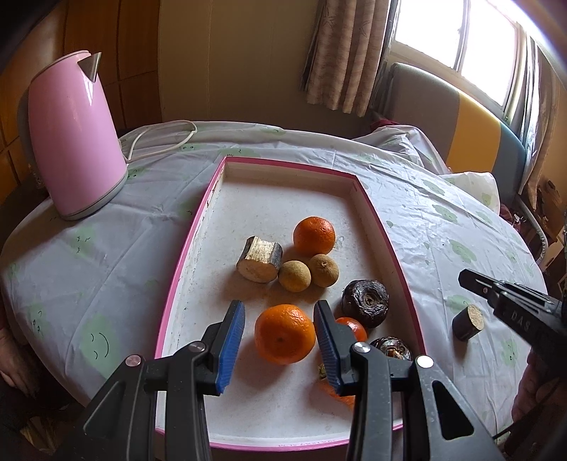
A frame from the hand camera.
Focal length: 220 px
Work out how far the pink-rimmed white tray near [198, 219] is from the camera's viewpoint. In centimetres, please. Tell me briefly.
Answer:
I'd say 19.2 centimetres.
Work out how far the point at [154, 97] is from the camera's viewpoint. In centimetres, please. Tell me briefly.
Answer:
I'd say 110.1 centimetres.
Work out how far the point at [335, 330] is from the camera's viewpoint. In centimetres, please. Tell me briefly.
Answer:
I'd say 8.8 centimetres.
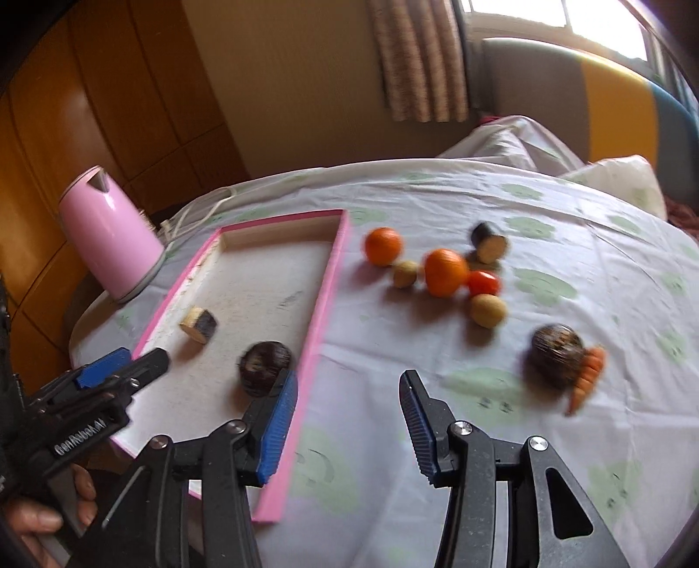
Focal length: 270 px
Work out how far the point at [388, 417] is from the camera's viewpoint. In centimetres, please. Tell me briefly.
Answer:
I'd say 16.2 centimetres.
Work out how far the point at [338, 270] is from the camera's viewpoint. In centimetres, please. Tell me briefly.
Answer:
I'd say 25.6 centimetres.
Work out how far the tomato near [484, 282] is from the camera's viewpoint. In centimetres, please. Tell me briefly.
Answer:
I'd say 19.5 centimetres.
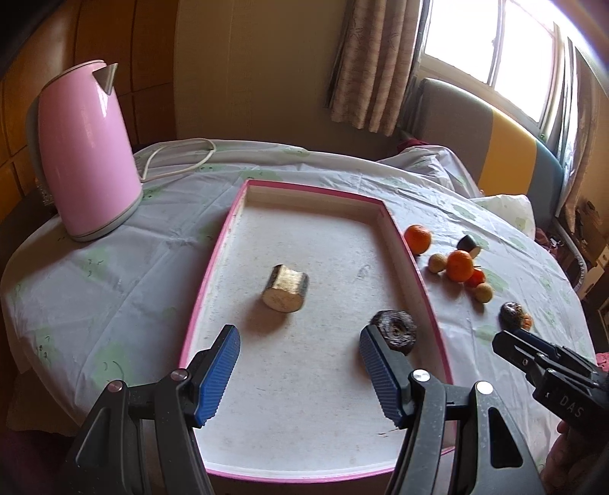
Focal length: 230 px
Work out how far the pink-rimmed tray near [213, 266] is from the camera's viewpoint. In centimetres, please. Tell me briefly.
Answer:
I'd say 18.3 centimetres.
Work out how far the dark round fruit near [394, 329] is from the camera's viewpoint. In centimetres, please. Tell me briefly.
Answer:
I'd say 16.8 centimetres.
Work out how far the point at [293, 97] is from the camera's viewpoint. In centimetres, please. Tell me briefly.
Answer:
I'd say 103.9 centimetres.
